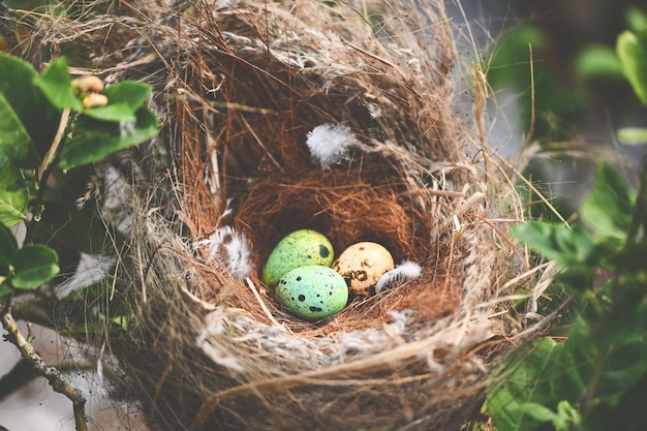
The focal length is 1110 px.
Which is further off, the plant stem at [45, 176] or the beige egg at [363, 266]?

The beige egg.

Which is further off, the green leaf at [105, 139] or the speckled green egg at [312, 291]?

The speckled green egg.

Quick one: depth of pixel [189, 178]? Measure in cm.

Approx. 44.7 cm.

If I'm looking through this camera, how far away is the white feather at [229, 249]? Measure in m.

Approx. 0.456 m.

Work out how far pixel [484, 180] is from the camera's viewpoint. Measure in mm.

Approx. 443 mm.

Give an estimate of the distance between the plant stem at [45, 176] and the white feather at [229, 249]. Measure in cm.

Approx. 10.8 cm.

